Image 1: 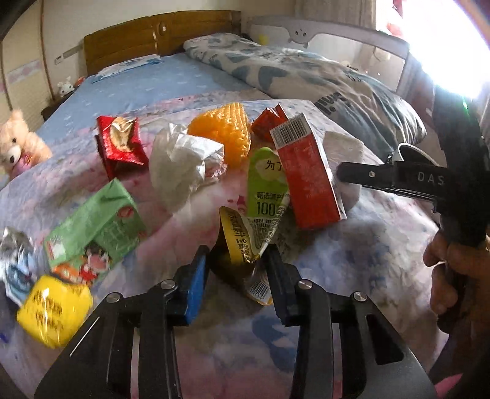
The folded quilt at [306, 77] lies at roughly 19.1 inches from the camera.
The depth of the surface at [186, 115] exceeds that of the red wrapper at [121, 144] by 4.2 inches.
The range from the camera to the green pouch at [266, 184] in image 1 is 5.0 inches.
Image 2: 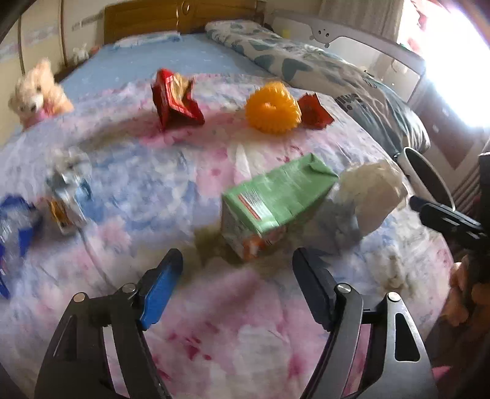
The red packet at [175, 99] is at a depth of 7.8 inches.
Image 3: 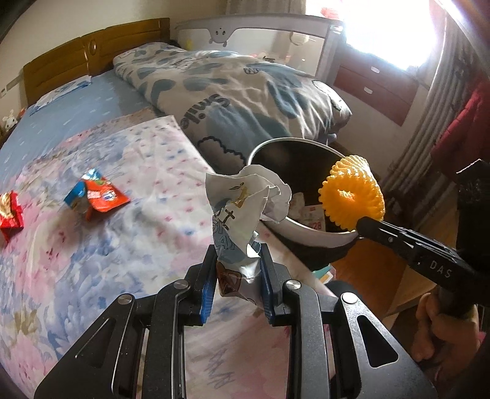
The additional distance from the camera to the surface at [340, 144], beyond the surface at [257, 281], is 53.1 inches.
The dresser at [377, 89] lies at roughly 36.4 inches from the camera.
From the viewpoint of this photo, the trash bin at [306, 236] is 7.7 inches away.
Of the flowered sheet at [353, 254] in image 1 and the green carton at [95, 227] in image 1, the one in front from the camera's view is the green carton.
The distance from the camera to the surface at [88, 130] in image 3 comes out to 18.8 inches.
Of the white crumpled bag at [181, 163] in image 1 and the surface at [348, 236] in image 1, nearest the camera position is the white crumpled bag at [181, 163] in image 1.
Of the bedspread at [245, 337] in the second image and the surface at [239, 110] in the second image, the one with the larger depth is the surface at [239, 110] in the second image.
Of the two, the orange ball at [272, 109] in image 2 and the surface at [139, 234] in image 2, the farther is the orange ball at [272, 109] in image 2.
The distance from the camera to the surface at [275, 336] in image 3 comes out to 5.1 inches.
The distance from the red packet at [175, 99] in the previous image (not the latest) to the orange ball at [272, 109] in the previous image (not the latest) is 4.6 inches.
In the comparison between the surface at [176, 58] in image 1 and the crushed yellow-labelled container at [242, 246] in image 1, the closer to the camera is the crushed yellow-labelled container at [242, 246] in image 1.
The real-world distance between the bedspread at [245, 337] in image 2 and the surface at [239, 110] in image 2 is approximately 10.7 inches.
